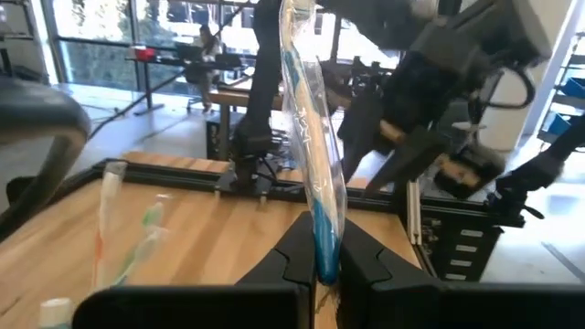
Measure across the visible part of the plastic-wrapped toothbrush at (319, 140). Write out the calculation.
Real size ≈ 1.5 cm
Edge pixels: (292, 145), (334, 138)
Size in pixels = √((334 − 292)² + (145 − 138)²) = 43 px
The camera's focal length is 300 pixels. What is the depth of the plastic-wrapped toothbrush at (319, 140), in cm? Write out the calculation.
Depth = focal length × real size / size in pixels = 300 × 1.5 / 43 = 10.5 cm
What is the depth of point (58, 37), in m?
4.35
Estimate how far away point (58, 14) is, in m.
4.23
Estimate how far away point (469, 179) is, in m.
0.25
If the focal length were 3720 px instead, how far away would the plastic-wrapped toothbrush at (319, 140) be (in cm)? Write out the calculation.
Depth = focal length × real size / size in pixels = 3720 × 1.5 / 43 = 129.8 cm
